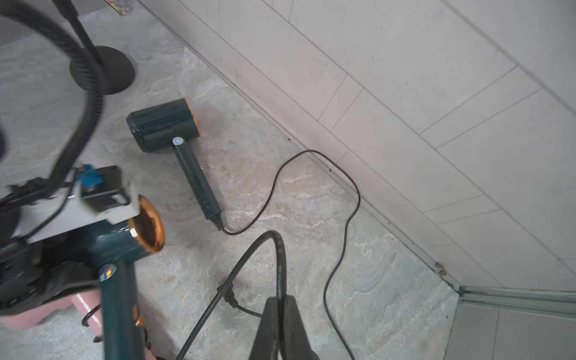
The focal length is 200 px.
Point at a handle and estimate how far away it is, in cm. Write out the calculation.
Position in the image: (189, 163)
Edges: (176, 136), (214, 216)
Size in pixels = √((214 - 176)² + (216 - 136)²) = 89 px
Physical size ≈ 16.6 cm
Distance from the camera = focal length · physical size / size in pixels = 200 · 16.6 / 89 = 37.3 cm
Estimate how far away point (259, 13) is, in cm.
37.2
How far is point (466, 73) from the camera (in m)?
0.263
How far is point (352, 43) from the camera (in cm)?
31.3
